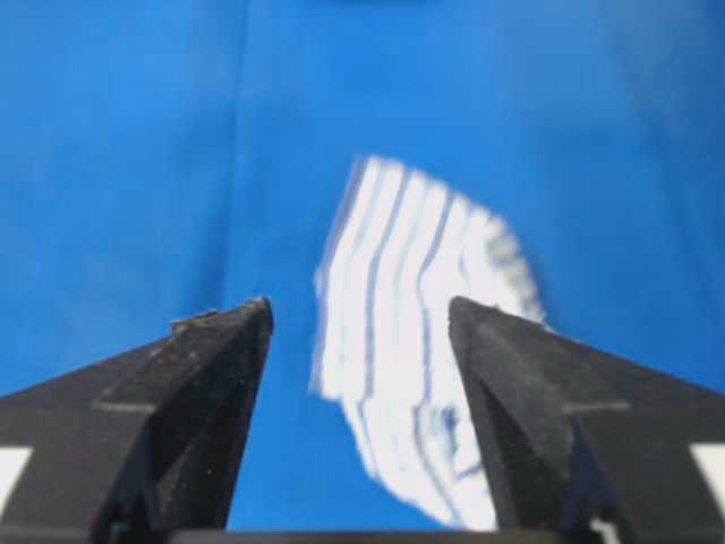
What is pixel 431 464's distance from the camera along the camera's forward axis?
13.81 inches

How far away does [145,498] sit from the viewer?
8.8 cm

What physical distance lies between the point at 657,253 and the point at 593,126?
0.352 feet

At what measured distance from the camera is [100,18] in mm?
544

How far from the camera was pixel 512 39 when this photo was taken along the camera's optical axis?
539 mm

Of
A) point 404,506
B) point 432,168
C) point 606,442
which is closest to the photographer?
point 606,442

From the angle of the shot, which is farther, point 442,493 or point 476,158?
point 476,158

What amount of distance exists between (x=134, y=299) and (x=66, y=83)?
0.631 ft

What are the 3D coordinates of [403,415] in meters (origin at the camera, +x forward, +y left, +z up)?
(0.362, -0.023, -0.065)

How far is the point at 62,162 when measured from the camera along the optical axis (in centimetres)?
46.6

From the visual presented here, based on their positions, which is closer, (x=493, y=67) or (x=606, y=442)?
(x=606, y=442)

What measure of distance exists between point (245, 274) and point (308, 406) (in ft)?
0.297

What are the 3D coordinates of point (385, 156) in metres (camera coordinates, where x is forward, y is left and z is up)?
(0.471, -0.018, 0.080)

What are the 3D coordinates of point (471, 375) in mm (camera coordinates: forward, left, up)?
(136, -21, -17)

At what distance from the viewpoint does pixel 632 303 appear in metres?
0.409

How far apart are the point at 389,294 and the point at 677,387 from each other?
0.302m

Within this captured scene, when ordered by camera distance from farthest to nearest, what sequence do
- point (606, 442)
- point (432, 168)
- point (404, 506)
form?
point (432, 168)
point (404, 506)
point (606, 442)

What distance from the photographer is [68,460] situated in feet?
0.256

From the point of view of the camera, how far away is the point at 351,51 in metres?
0.532

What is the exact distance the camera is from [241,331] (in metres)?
0.129

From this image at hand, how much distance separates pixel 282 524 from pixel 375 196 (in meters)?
0.201

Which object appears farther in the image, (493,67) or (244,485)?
(493,67)

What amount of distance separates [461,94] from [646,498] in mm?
458
